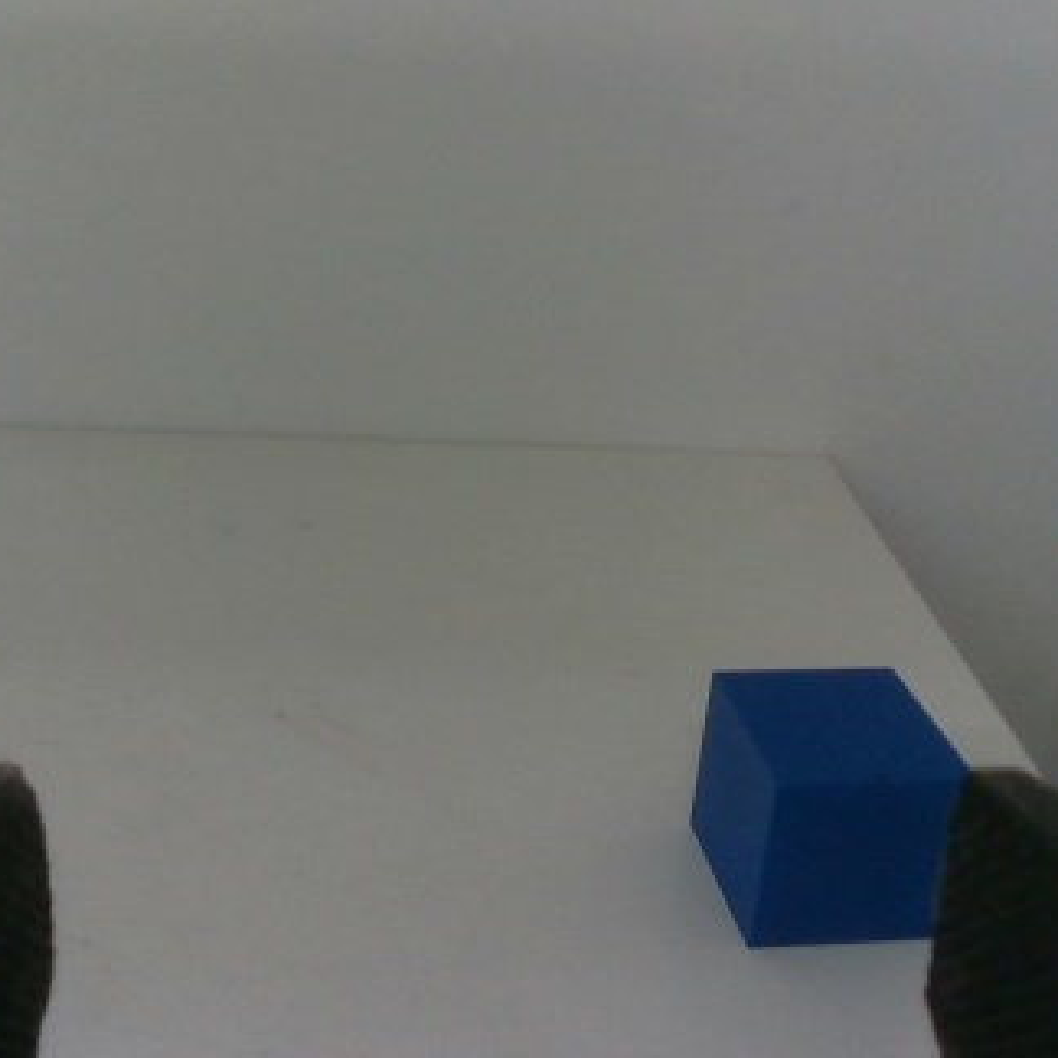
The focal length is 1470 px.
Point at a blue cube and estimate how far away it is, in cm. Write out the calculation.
Location: (827, 804)
Edge pixels: (829, 671), (829, 942)
Size in the image = 942 - 671 = 271 px
Real size ≈ 6.9 cm
Depth = focal length · real size / size in the image = 1470 · 6.9 / 271 = 37.4 cm
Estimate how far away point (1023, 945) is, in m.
0.104
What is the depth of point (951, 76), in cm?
60.8
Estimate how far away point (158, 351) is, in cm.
65.2
